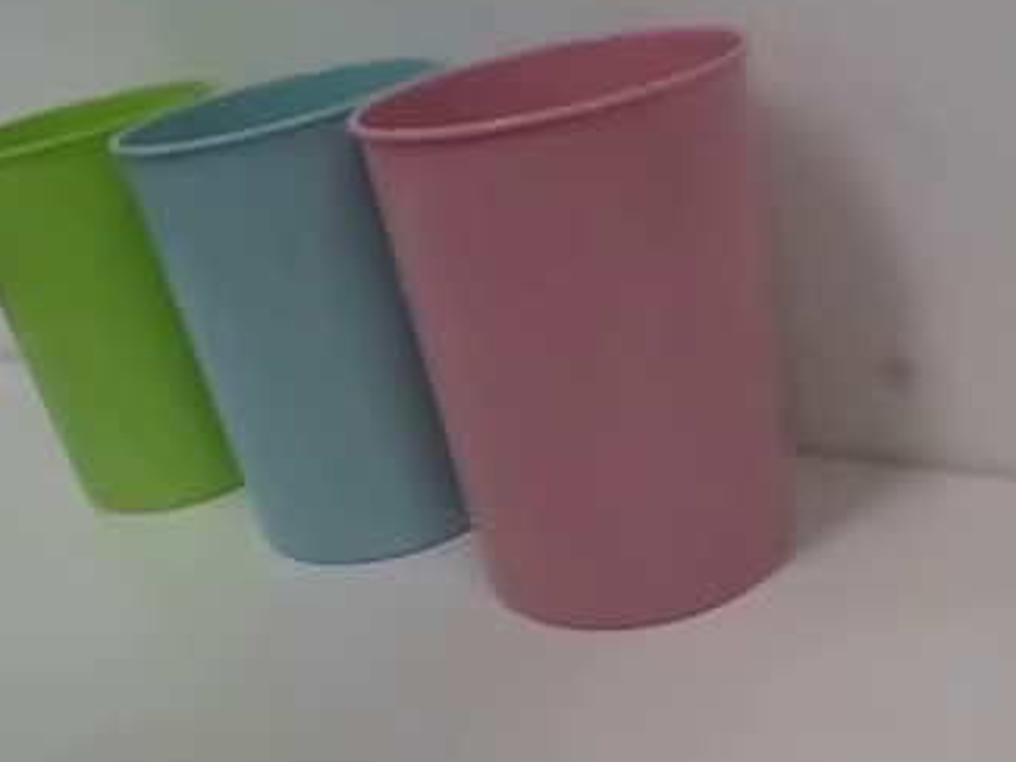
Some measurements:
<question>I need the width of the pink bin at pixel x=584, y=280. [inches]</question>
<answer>roughly 5.4 in</answer>
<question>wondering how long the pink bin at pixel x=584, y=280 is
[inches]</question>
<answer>I'd guess 10.3 in.</answer>
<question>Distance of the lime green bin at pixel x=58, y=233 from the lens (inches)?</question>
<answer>Looks like 25.9 in.</answer>
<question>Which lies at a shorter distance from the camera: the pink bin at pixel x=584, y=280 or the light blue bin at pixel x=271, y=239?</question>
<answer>The pink bin is closest.</answer>
